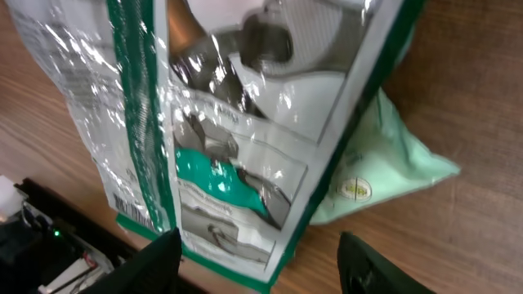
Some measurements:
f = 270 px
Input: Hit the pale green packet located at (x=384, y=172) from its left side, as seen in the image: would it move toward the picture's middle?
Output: no
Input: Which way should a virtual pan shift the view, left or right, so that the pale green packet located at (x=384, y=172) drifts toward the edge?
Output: left
